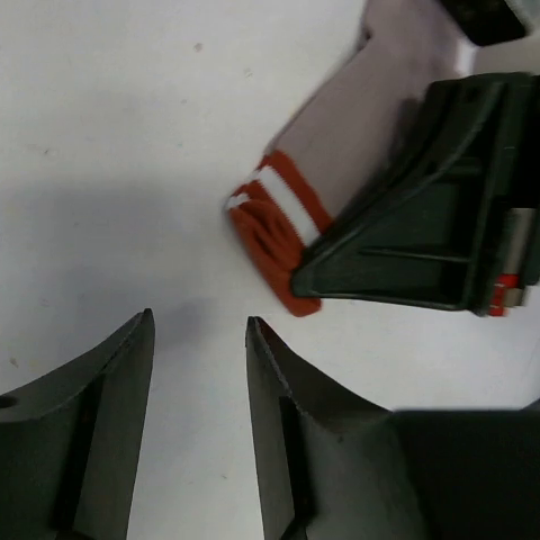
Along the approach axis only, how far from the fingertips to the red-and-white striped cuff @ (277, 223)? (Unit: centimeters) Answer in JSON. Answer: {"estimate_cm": 6.4}
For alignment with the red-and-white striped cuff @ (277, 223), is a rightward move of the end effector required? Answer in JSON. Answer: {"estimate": true}
